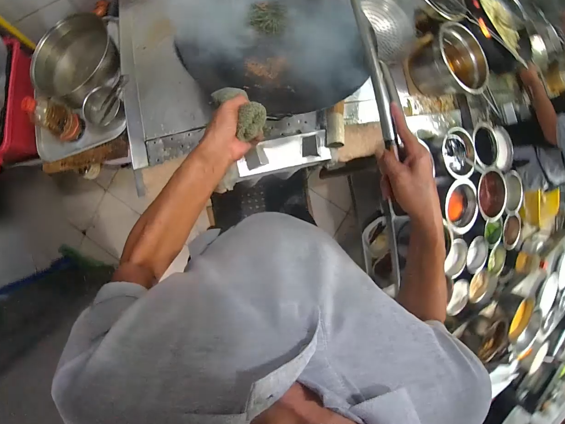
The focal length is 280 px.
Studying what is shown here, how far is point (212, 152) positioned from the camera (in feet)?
1.305

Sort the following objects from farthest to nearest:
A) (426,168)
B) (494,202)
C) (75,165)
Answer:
1. (494,202)
2. (75,165)
3. (426,168)

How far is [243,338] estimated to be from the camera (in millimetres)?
218

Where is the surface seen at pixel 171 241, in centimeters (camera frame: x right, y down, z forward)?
(-17.1, 4.9, 41.3)

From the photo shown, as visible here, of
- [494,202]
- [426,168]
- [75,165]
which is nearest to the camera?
[426,168]

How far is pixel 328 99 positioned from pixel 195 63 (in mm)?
284

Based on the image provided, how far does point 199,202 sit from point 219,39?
0.363 m

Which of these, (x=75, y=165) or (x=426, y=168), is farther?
(x=75, y=165)

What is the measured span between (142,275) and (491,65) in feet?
4.770

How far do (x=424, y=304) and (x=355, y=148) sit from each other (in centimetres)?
48.2

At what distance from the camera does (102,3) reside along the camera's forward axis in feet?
2.573

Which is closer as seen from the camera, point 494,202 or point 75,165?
point 75,165

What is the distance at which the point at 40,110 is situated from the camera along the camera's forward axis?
45.8 cm

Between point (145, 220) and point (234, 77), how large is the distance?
35.2 centimetres

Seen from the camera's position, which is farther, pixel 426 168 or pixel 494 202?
pixel 494 202

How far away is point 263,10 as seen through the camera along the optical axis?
55.1 centimetres

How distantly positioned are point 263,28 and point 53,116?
56.7 centimetres

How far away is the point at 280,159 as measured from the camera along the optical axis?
28.22 inches

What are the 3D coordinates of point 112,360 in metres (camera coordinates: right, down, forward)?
(-0.133, 0.127, 0.175)

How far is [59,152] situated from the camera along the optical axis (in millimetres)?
617

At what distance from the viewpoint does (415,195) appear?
0.343 meters

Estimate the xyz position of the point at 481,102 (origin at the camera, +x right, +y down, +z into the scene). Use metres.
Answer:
(0.789, -0.393, 0.834)

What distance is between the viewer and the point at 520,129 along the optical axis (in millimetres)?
865
